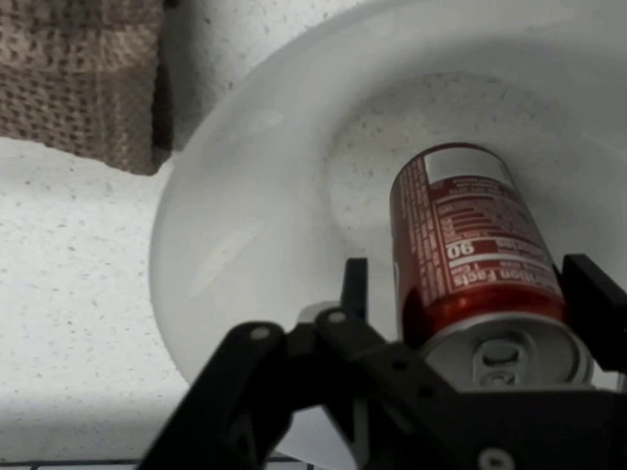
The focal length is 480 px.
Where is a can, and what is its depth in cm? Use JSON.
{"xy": [479, 292], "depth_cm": 13.4}
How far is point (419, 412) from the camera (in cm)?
7.9
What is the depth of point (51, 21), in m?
0.136
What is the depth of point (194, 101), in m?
0.198
